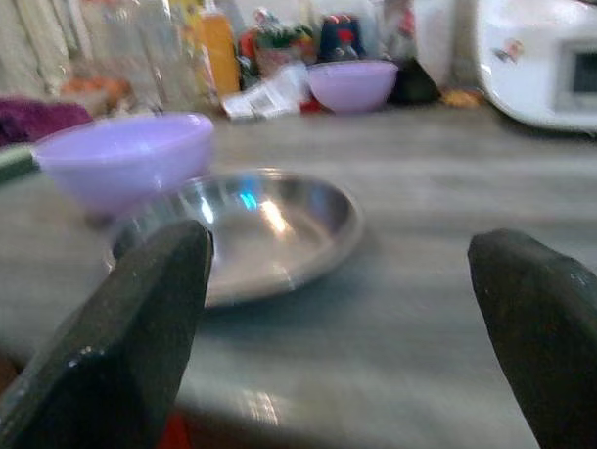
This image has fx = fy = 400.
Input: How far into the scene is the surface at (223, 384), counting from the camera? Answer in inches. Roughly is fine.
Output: 7 inches from the camera.
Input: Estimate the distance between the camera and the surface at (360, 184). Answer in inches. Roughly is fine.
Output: Somewhere near 15 inches.
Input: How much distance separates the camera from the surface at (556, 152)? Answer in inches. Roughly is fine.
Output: Around 17 inches.
